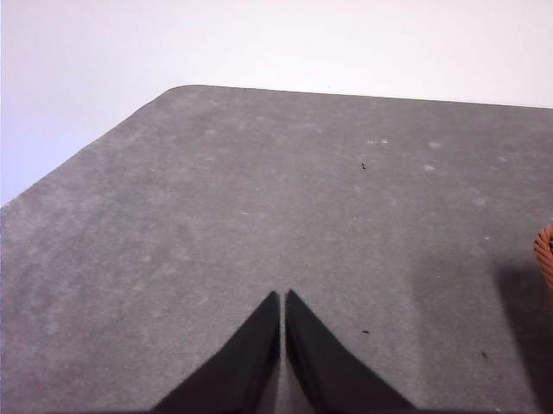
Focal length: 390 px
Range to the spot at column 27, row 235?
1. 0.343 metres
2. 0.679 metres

1

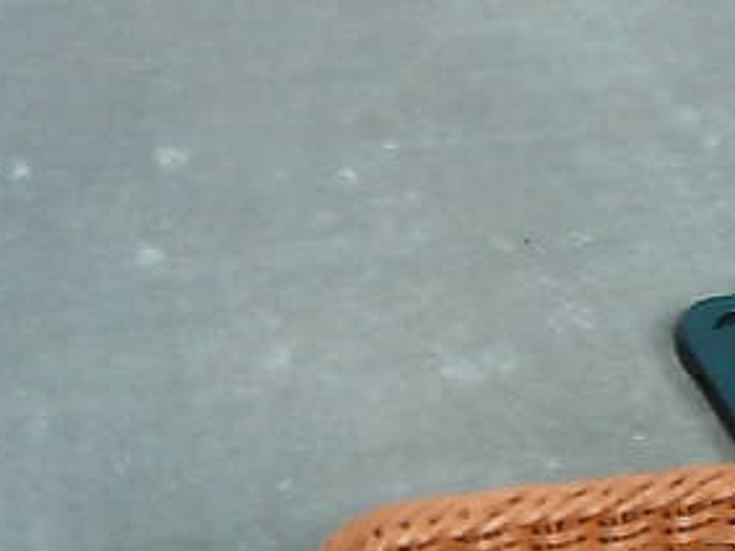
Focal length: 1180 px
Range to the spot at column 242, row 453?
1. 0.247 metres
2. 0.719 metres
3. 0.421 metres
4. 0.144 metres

3

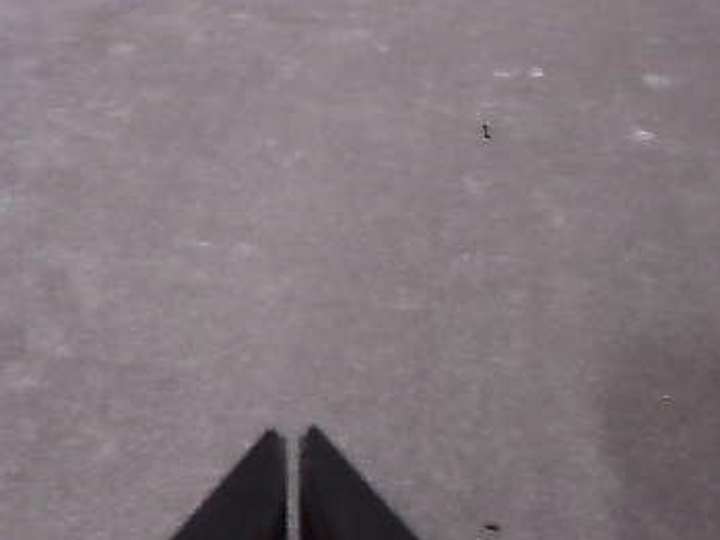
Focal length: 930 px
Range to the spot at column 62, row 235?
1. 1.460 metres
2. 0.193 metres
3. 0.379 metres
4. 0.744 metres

3

